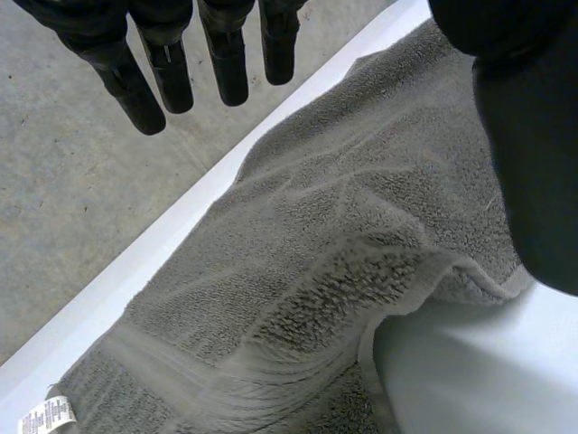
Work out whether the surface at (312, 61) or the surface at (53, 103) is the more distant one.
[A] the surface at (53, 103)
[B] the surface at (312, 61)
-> B
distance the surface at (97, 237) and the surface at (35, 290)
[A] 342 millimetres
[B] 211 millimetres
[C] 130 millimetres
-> C
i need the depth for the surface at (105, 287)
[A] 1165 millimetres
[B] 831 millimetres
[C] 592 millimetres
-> C
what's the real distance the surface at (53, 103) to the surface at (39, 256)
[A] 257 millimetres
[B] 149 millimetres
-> A
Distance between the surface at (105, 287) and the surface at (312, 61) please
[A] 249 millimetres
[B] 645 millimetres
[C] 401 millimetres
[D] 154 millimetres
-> B
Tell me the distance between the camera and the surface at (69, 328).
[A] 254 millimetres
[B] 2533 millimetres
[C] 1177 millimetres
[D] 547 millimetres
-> D
